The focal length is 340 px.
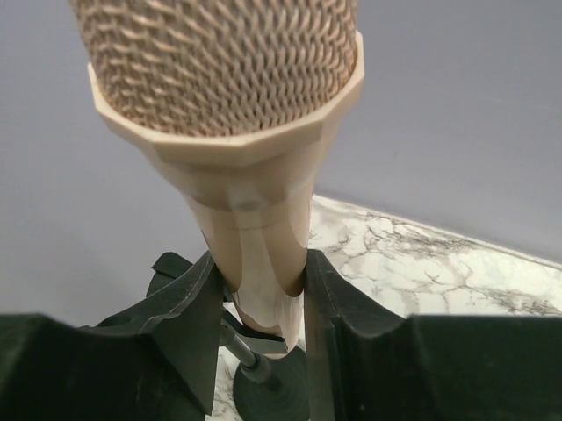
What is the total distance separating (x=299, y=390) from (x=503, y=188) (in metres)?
0.376

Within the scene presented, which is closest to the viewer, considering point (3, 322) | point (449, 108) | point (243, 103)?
point (3, 322)

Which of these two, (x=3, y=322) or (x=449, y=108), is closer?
(x=3, y=322)

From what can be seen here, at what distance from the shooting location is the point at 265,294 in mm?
126

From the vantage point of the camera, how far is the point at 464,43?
347 millimetres

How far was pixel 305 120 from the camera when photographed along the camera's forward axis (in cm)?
6.7

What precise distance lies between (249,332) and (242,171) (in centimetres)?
10.8

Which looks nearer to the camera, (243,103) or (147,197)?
(243,103)

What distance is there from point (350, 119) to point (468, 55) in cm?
16.3

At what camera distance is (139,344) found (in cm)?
5.5

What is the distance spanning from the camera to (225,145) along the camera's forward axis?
0.063m

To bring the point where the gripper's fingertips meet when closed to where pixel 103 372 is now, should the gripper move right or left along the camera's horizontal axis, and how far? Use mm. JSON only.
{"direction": "left", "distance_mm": 19}

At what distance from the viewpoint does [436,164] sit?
0.476 metres

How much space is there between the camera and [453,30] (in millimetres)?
342

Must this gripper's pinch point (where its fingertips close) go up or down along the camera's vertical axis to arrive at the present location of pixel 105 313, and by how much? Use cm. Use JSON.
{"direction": "down", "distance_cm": 8.1}

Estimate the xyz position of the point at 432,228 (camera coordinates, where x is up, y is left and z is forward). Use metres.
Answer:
(-0.023, -0.245, 0.563)

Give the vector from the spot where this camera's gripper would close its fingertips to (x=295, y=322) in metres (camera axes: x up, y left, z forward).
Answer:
(-0.030, -0.012, 0.008)

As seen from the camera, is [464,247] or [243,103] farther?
[464,247]

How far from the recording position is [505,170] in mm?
437

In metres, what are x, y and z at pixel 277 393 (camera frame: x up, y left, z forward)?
(-0.218, 0.007, 0.417)

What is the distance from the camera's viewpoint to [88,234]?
0.298 m

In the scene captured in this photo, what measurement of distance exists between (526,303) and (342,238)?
0.895 ft

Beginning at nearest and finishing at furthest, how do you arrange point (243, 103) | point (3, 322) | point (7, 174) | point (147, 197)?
point (3, 322) → point (243, 103) → point (7, 174) → point (147, 197)

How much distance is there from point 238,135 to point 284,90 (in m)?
0.012

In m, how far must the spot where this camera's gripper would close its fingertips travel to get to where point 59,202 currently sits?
0.206

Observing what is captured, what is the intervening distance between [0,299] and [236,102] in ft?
0.918

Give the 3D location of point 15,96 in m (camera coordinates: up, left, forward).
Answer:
(0.076, 0.171, 0.216)
